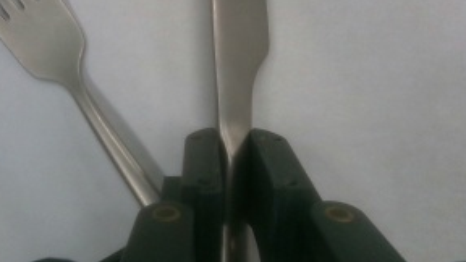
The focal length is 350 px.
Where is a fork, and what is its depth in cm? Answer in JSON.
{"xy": [29, 16], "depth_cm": 11.4}
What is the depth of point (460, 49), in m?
0.112
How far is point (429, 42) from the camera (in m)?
0.113
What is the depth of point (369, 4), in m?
0.114
